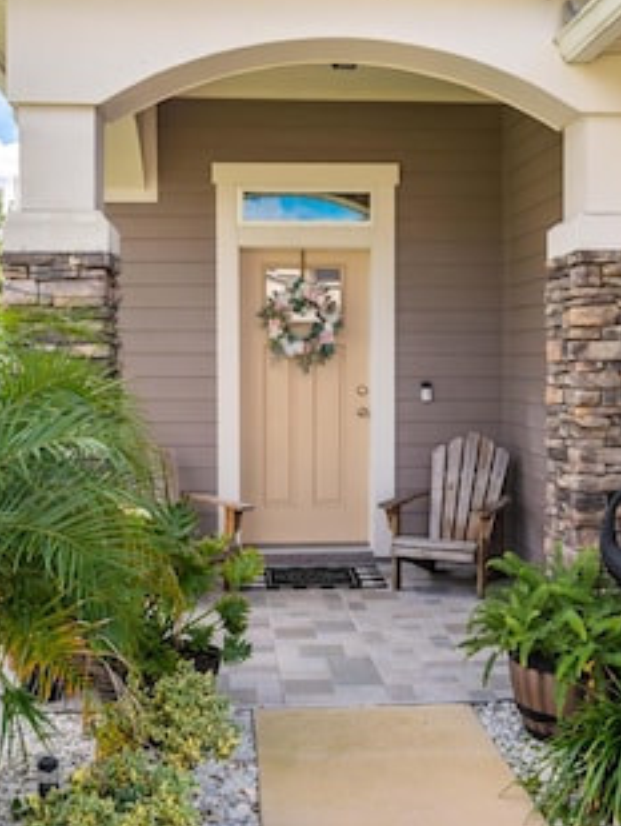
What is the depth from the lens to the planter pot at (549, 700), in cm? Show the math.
Edges: (544, 669), (544, 740)
Actual span parallel to the image plane ≈ 24.8 cm
Span in pixels = 740 − 669 = 71 px
Focal length ≈ 1000 px
Distance = focal length × actual span / span in pixels = 1000 × 24.8 / 71 = 349.3 cm
